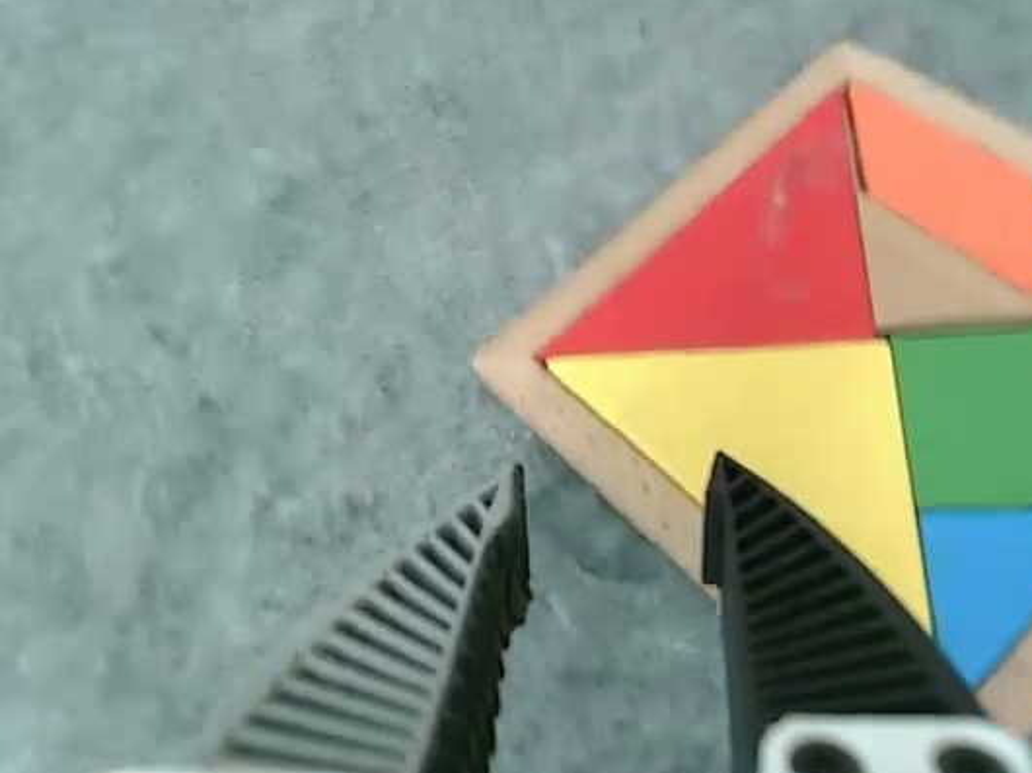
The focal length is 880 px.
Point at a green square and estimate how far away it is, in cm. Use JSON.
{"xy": [1003, 413], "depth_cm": 16.4}
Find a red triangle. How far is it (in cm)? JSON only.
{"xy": [750, 257], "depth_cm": 18.9}
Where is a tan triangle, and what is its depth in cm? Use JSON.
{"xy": [925, 279], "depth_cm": 18.1}
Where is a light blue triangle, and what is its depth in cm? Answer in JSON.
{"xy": [1003, 563], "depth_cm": 15.4}
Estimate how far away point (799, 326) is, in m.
0.180
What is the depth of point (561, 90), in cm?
22.6
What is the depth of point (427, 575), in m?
0.099
